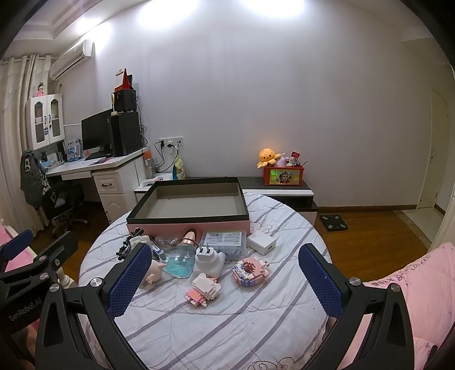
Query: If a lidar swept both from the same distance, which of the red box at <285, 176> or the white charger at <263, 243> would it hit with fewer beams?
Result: the white charger
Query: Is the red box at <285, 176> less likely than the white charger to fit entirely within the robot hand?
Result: yes
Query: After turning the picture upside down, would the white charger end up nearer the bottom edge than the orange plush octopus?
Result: no
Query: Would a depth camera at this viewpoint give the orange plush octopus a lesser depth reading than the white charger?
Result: no
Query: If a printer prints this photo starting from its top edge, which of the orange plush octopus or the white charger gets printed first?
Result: the orange plush octopus
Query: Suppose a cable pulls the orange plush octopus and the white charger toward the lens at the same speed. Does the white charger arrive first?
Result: yes
